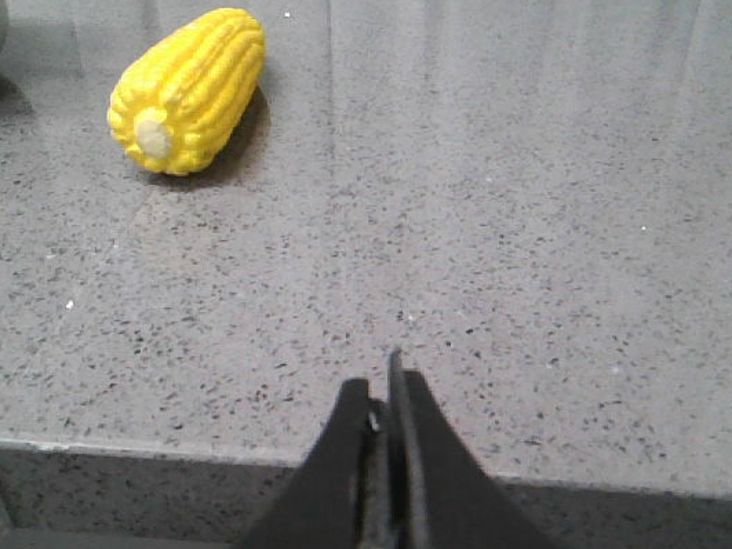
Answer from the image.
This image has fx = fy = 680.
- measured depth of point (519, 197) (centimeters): 29.7
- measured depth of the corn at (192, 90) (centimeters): 28.3
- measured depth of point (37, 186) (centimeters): 29.8
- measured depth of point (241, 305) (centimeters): 23.2
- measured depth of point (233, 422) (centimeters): 19.0
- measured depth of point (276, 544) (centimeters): 7.0
